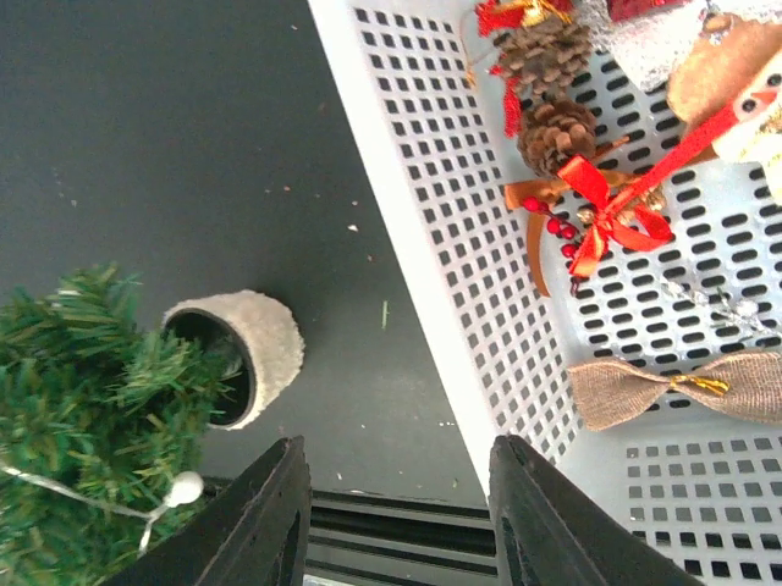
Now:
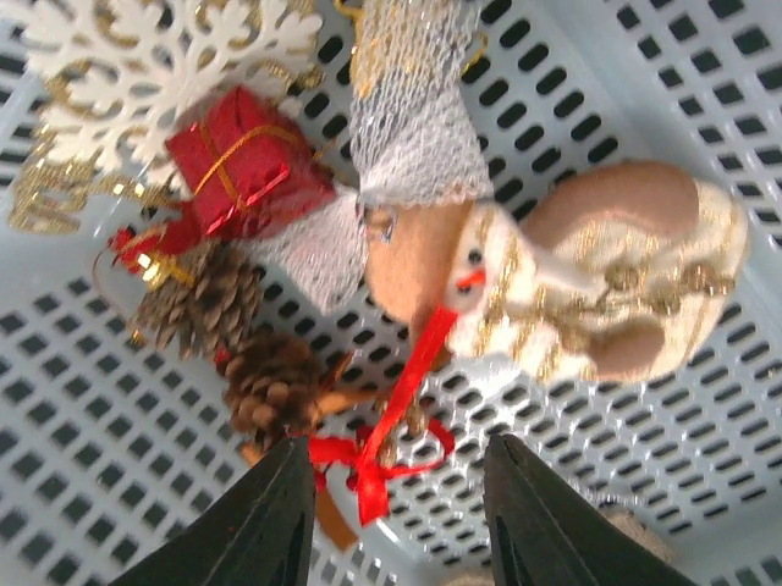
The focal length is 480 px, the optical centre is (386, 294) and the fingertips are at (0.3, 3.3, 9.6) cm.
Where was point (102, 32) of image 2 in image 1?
out of view
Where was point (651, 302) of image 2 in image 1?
out of view
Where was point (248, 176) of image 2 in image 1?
out of view
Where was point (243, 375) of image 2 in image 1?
[552, 115]
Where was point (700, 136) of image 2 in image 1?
out of view
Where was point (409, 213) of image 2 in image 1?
[744, 24]
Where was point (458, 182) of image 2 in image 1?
out of view
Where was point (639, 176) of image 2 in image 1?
out of view
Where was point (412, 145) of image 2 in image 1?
out of view
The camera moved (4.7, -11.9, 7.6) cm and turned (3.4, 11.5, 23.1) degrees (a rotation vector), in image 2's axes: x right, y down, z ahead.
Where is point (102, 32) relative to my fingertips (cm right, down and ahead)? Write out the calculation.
Match in image 1: out of view, so can't triangulate
Depth: about 11.6 cm
Right of the camera: about -7.0 cm
Down from the camera: about -6.4 cm
From the fingertips = (right, down, depth) - fingertips = (-7.0, -6.4, 11.6) - (0.3, 3.3, 9.6) = (-7.3, -9.7, 2.0) cm
Between the fingers? no
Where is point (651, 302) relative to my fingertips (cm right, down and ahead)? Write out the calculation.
Match in image 1: out of view, so can't triangulate
Depth: about 15.7 cm
Right of the camera = (x - centre x) * depth / focal length = (651 - 386) * 15.7 / 480 = 8.7 cm
Down from the camera = (y - centre y) * depth / focal length = (302 - 294) * 15.7 / 480 = 0.3 cm
From the fingertips = (right, down, depth) - fingertips = (8.7, 0.3, 15.7) - (0.3, 3.3, 9.6) = (8.4, -3.0, 6.1) cm
Between the fingers? no
